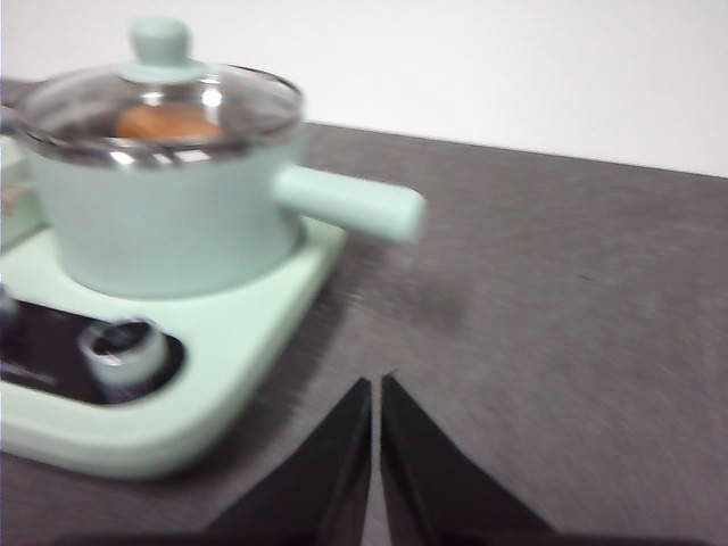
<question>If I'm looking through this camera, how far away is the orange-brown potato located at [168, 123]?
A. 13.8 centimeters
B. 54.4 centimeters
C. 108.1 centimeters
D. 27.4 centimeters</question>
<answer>D</answer>
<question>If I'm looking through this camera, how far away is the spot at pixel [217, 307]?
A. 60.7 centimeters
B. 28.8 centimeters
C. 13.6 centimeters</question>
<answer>B</answer>
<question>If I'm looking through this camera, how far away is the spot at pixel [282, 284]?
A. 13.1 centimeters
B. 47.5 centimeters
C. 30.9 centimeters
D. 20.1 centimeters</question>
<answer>C</answer>
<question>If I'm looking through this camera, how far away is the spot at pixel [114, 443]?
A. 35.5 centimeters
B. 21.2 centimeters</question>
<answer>B</answer>
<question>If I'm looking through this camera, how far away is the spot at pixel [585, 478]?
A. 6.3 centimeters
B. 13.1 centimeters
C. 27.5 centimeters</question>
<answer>C</answer>
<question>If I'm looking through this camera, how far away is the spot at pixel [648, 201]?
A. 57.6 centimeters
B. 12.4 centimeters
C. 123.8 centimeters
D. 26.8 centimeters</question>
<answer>A</answer>
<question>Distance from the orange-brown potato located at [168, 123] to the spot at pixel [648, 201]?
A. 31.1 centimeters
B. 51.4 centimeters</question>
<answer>B</answer>
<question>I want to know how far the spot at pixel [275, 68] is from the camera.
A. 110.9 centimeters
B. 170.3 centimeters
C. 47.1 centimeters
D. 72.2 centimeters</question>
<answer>D</answer>
